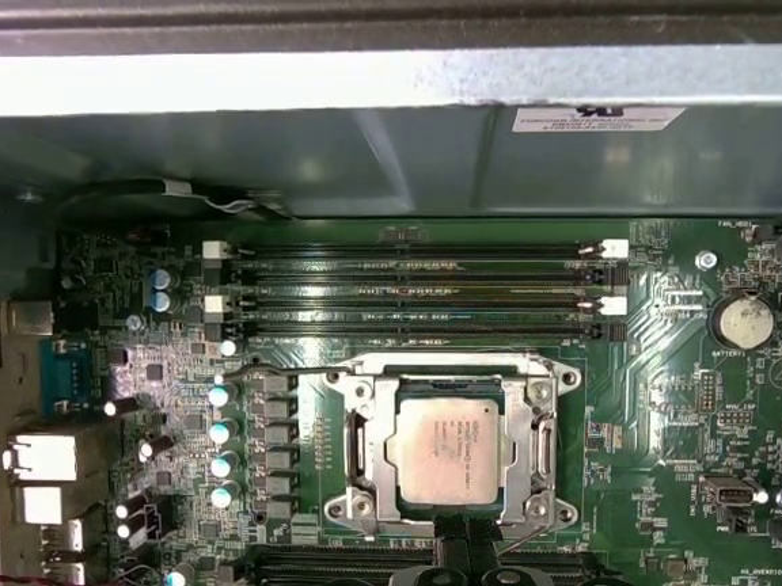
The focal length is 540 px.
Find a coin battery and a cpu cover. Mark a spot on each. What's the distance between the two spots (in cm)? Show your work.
Coin battery: at (743, 322), depth ~ 20.3 cm
Cpu cover: at (447, 387), depth ~ 21.2 cm
Offset across the image ~ 11.5 cm
Depth offset = 21.2 - 20.3 = 0.9 cm
Straight-line distance = sqrt(offset across the image**2 + depth offset**2) = sqrt(11.5**2 + 0.9**2) = 11.5 cm
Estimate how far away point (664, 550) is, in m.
0.216
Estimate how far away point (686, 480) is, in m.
0.214
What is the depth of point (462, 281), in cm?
21.1
